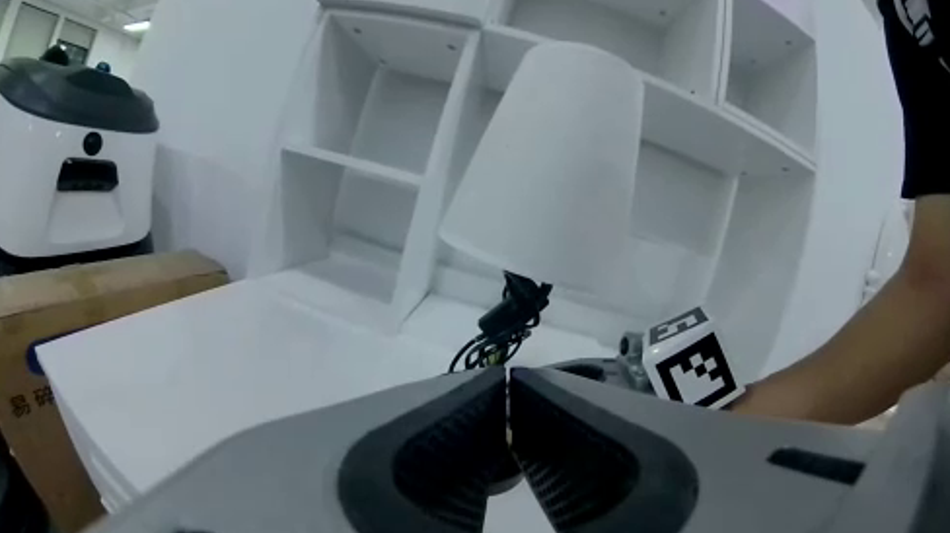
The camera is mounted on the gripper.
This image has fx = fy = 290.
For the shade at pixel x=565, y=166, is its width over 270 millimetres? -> no
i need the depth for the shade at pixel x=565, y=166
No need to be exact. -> 182 millimetres
